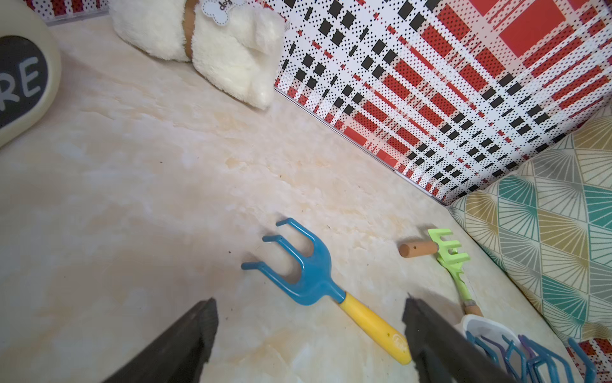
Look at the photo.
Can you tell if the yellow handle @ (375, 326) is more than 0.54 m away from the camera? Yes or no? No
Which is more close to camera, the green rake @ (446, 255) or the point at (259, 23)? The point at (259, 23), by the look of it.
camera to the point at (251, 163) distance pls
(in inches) Close to 11.9 in.
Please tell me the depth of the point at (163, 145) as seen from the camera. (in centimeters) The point at (163, 145) sits about 24.5 cm away.
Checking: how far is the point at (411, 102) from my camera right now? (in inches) It's about 20.0 in away.
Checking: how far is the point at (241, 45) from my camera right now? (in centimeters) Looks like 30.3 cm.
